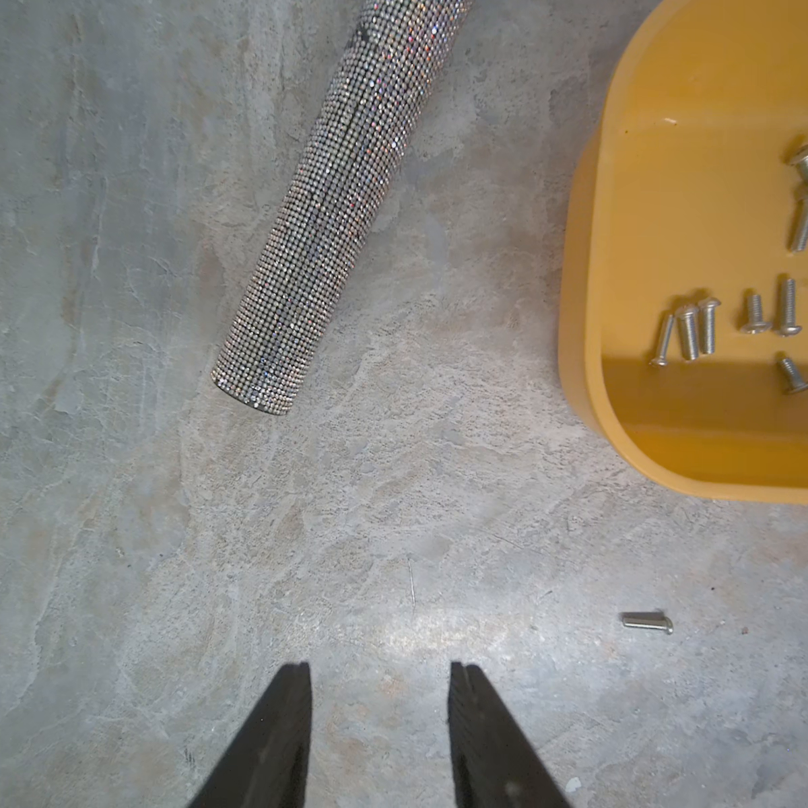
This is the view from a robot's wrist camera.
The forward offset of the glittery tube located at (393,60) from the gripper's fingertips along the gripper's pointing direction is 15 cm.
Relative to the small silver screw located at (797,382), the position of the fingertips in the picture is lower.
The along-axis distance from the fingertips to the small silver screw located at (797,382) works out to 13 cm.
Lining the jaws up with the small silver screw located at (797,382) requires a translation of 19 cm to the right and 1 cm up.
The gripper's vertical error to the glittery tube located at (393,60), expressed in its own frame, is 12 cm up.
